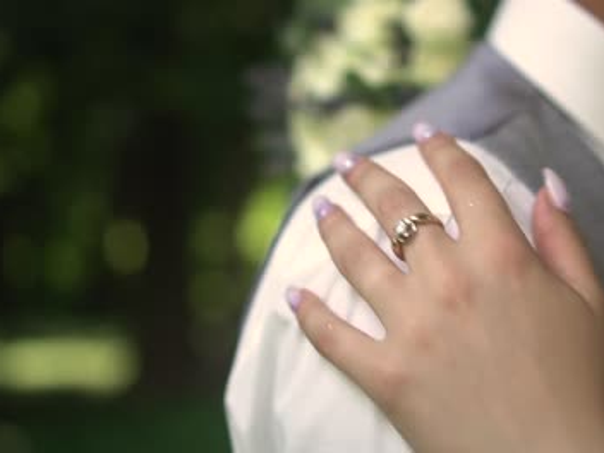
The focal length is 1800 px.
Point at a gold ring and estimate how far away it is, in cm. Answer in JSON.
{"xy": [410, 230], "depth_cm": 66.9}
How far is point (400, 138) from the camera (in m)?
0.74
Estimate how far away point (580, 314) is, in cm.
65.2
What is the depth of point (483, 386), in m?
0.64
